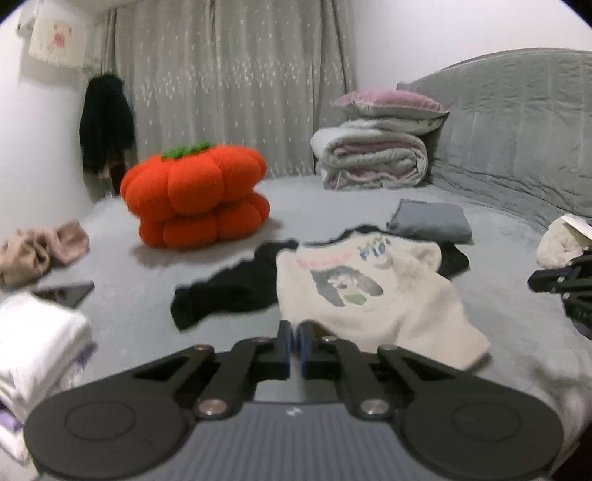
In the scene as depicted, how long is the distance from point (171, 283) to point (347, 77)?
8.578 ft

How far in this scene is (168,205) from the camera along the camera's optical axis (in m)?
0.52

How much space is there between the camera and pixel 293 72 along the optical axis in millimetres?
2125

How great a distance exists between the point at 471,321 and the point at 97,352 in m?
0.51

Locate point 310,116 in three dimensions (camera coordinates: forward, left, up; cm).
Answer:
(230.5, -14.0, 134.4)

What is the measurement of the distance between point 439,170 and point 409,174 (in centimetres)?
16.4

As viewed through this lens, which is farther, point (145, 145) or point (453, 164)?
point (145, 145)

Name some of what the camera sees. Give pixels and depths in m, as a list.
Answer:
- dark tablet (65, 294): 0.427 m
- cream shirt (370, 292): 0.396 m
- grey bed (148, 259): 0.586 m
- pink pillow (392, 102): 1.008 m

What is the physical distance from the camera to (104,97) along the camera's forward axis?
1.75 m

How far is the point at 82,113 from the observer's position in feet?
5.72

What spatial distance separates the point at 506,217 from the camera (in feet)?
2.16

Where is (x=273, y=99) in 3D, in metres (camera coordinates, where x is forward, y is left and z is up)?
(2.217, 0.197, 1.483)

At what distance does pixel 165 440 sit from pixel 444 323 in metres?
0.32

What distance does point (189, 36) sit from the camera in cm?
182.8

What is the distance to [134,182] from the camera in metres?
0.52

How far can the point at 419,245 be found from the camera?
465mm

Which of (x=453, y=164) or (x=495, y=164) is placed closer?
(x=495, y=164)

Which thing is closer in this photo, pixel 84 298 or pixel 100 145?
pixel 84 298
